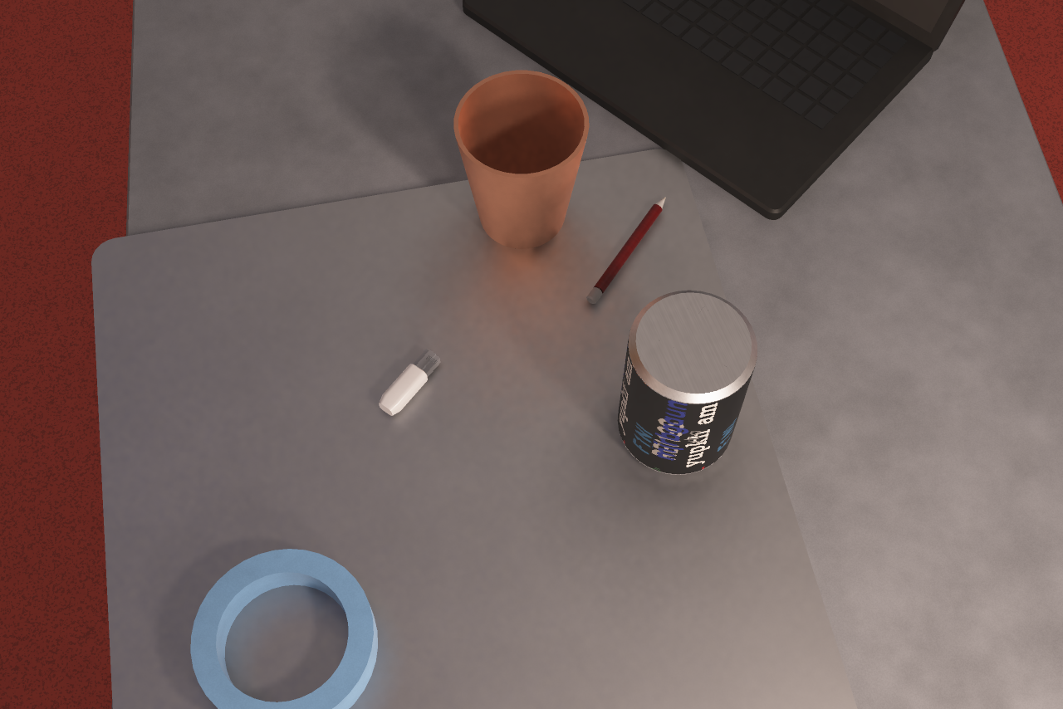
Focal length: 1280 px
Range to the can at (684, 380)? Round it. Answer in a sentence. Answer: Relative to the camera, the can at (684, 380) sits at a depth of 72 cm.
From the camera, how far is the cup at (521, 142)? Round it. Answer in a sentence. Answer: From the viewpoint of this photo, the cup at (521, 142) is 89 cm away.
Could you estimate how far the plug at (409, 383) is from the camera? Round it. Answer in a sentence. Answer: The plug at (409, 383) is at a depth of 83 cm.
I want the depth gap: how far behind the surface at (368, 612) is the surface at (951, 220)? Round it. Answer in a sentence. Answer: In this image, the surface at (951, 220) is behind the surface at (368, 612) by roughly 16 cm.
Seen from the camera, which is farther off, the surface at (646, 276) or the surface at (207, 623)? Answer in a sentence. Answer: Of the pair the surface at (646, 276) and the surface at (207, 623), the one farther out is the surface at (646, 276).
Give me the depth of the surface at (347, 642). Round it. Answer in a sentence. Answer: Seen from the camera, the surface at (347, 642) lies at a depth of 74 cm.
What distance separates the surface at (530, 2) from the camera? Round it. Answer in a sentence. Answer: The surface at (530, 2) has a depth from the camera of 99 cm.
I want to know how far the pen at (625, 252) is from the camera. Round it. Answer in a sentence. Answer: The distance between the camera and the pen at (625, 252) comes out to 88 cm.
